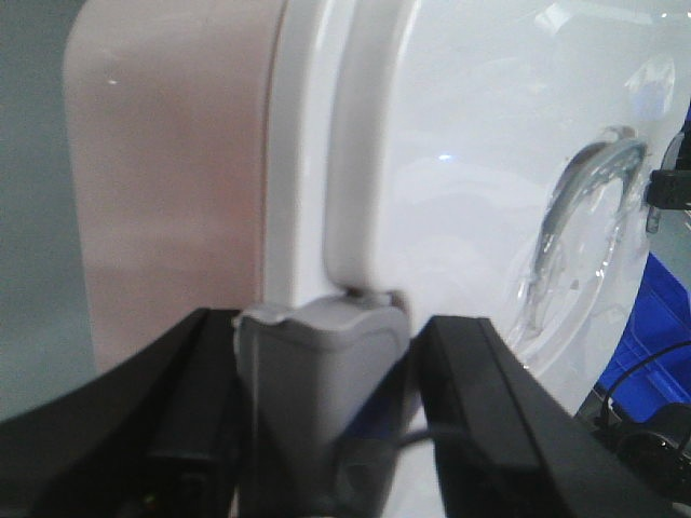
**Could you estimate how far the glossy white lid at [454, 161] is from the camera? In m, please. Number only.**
0.119

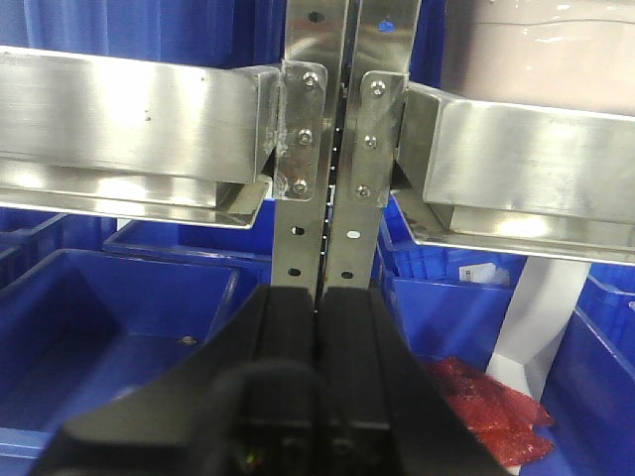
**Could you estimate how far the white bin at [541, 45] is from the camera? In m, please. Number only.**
0.520

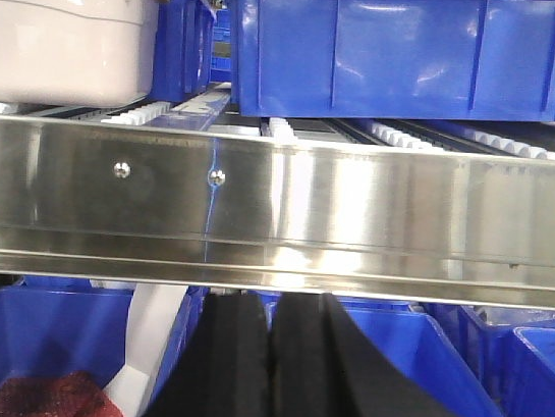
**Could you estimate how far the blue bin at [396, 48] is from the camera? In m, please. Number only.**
0.626

